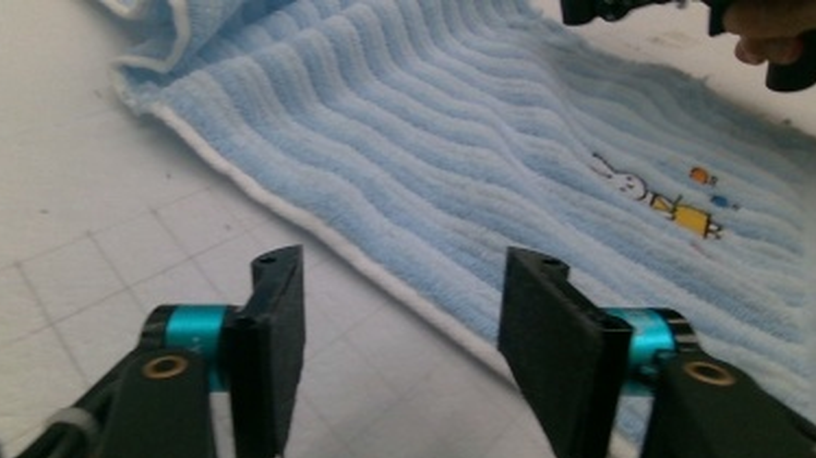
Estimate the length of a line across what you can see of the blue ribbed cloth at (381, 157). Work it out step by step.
Physical size: about 28.7 cm
Opposite edges: (138, 112), (807, 236)
Size in pixels = sqrt((807 - 138)^2 + (236 - 112)^2) = 680 px
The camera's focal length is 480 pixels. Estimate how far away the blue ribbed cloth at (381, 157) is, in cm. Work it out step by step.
Depth = focal length * physical size / size in pixels = 480 * 28.7 / 680 = 20.3 cm
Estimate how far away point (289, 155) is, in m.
0.182
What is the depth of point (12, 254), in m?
0.133
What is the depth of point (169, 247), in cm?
14.4
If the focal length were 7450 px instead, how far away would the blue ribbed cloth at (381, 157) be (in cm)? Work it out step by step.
Depth = focal length * physical size / size in pixels = 7450 * 28.7 / 680 = 314.4 cm
